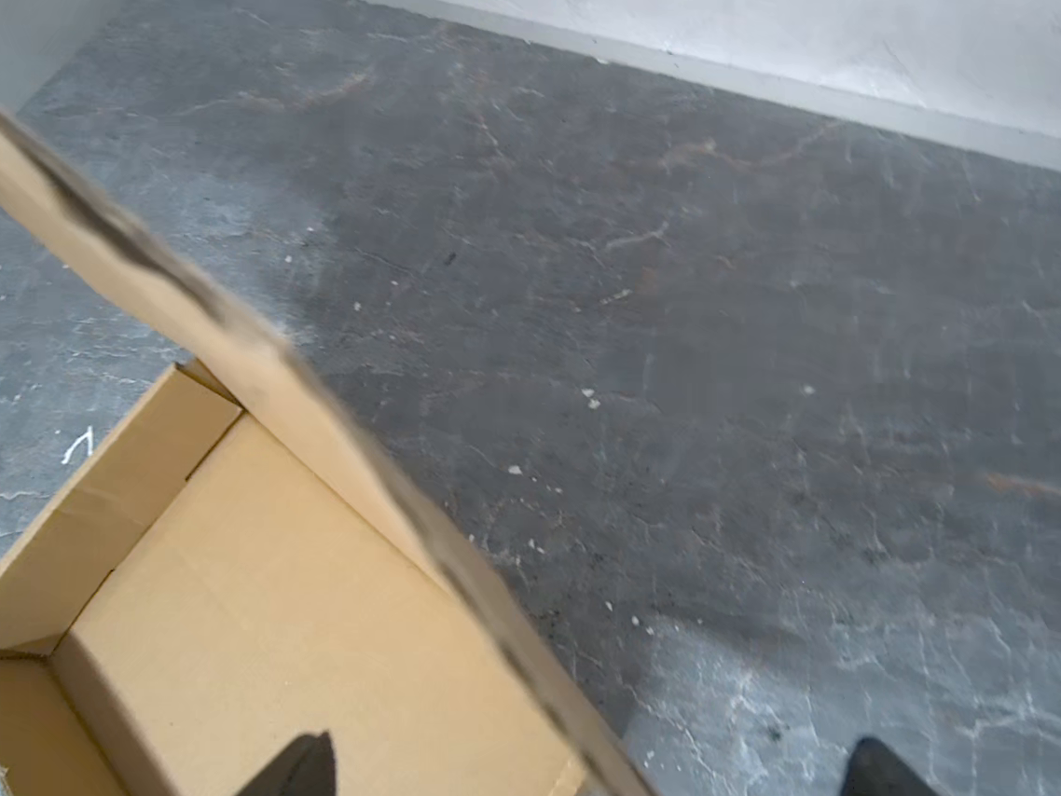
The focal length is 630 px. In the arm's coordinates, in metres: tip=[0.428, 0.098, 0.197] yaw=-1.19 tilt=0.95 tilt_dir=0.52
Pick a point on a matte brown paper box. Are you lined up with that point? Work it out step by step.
Matte brown paper box: pixel (239, 594)
Going straight down, the gripper lands at: (667, 753)
Error right in the image ≈ -0.219 m
Error up in the image ≈ 0.071 m
Image right, in the arm's axes = (cos(yaw), sin(yaw)) = (cos(-1.19), sin(-1.19)) = (0.372, -0.928)
Image up, in the arm's axes = (-sin(yaw), cos(yaw)) = (0.928, 0.372)
Move = error right × image right + error up × image up = -0.219 × (0.372, -0.928) + 0.071 × (0.928, 0.372) = (-0.016, 0.230) m
New position = tip + move = (0.428, 0.098) + (-0.016, 0.230) = (0.412, 0.328) m
Length of the move = √((-0.016)² + 0.230²) = 0.231 m
Lined up (within 0.02 m)? 0.231 ≥ 0.02, so no
